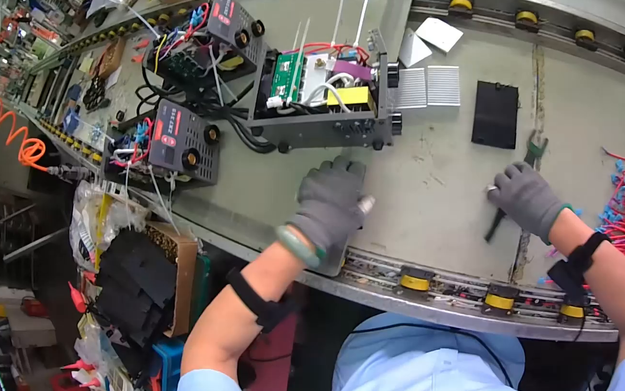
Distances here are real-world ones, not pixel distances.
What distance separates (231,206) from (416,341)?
413 mm

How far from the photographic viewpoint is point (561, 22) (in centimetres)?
37.1

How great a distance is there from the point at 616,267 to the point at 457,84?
1.387 feet

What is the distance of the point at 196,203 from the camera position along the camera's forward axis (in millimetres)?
581

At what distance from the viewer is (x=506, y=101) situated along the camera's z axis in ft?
1.435

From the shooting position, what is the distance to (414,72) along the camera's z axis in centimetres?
51.3

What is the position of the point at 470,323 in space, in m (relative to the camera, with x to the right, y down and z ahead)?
(0.221, 0.197, 0.359)

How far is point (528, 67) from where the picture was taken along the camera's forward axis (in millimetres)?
432

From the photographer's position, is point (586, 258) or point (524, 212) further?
point (524, 212)

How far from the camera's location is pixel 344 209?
15.14 inches

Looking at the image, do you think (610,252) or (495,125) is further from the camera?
(495,125)

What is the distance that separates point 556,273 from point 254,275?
1.345 feet

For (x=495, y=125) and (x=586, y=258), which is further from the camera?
(x=495, y=125)

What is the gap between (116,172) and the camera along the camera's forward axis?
51.0 cm

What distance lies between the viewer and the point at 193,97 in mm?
605

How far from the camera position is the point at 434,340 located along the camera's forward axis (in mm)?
436

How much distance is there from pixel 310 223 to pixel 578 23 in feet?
2.218

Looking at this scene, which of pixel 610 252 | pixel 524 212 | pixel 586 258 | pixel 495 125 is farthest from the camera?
pixel 495 125

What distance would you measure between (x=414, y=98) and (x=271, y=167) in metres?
0.297

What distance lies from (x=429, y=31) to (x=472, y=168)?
0.301m

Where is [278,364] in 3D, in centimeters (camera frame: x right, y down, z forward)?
(-14.5, 60.0, 92.6)

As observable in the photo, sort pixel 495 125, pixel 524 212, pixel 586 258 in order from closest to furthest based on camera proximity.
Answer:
pixel 586 258, pixel 524 212, pixel 495 125

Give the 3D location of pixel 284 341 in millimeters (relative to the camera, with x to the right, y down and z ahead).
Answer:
(-109, 486, 902)
